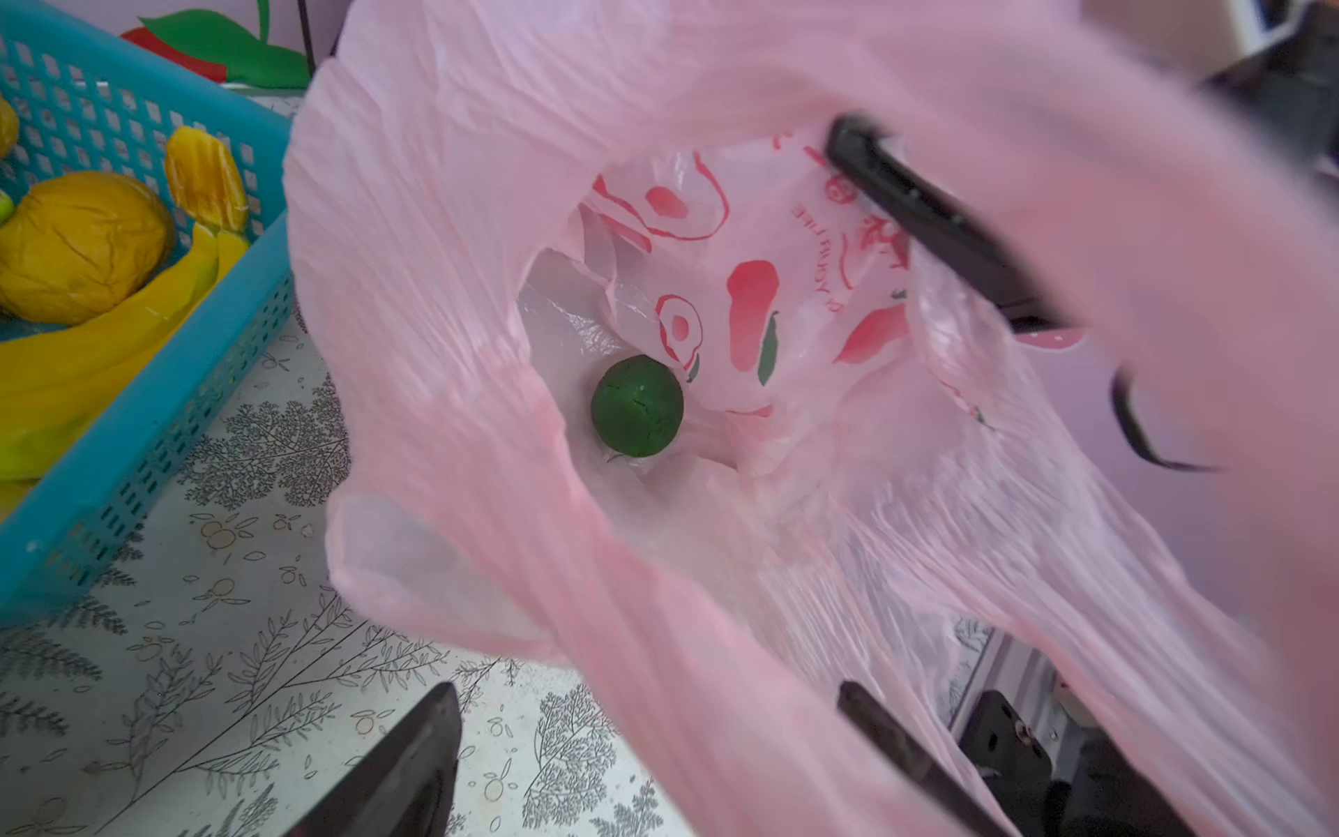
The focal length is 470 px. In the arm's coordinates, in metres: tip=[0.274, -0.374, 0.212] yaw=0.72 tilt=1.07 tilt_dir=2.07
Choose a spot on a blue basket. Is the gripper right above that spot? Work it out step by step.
Blue basket: pixel (100, 100)
Where the gripper would land: (503, 739)
Error right in the picture ~ -0.253 m
Error up in the picture ~ 0.259 m
Picture right, in the arm's axes = (cos(yaw), sin(yaw)) = (cos(0.72), sin(0.72)) = (0.752, 0.659)
Picture up, in the arm's axes = (-sin(yaw), cos(yaw)) = (-0.659, 0.752)
Move = error right * picture right + error up * picture up = -0.253 * (0.752, 0.659) + 0.259 * (-0.659, 0.752) = (-0.361, 0.028) m
Goal = tip + move = (0.274, -0.374) + (-0.361, 0.028) = (-0.087, -0.346) m
Distance to move = sqrt((-0.361)**2 + 0.028**2) = 0.362 m
Lined up (within 0.02 m)? 0.362 >= 0.02, so no
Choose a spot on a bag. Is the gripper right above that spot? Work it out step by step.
Bag: pixel (443, 146)
Where the gripper would land: (503, 739)
Error right in the picture ~ -0.061 m
Error up in the picture ~ 0.106 m
Picture right, in the arm's axes = (cos(yaw), sin(yaw)) = (cos(0.72), sin(0.72)) = (0.752, 0.659)
Picture up, in the arm's axes = (-sin(yaw), cos(yaw)) = (-0.659, 0.752)
Move = error right * picture right + error up * picture up = -0.061 * (0.752, 0.659) + 0.106 * (-0.659, 0.752) = (-0.116, 0.040) m
Goal = tip + move = (0.274, -0.374) + (-0.116, 0.040) = (0.158, -0.334) m
Distance to move = sqrt((-0.116)**2 + 0.040**2) = 0.123 m
Lined up (within 0.02 m)? 0.123 >= 0.02, so no
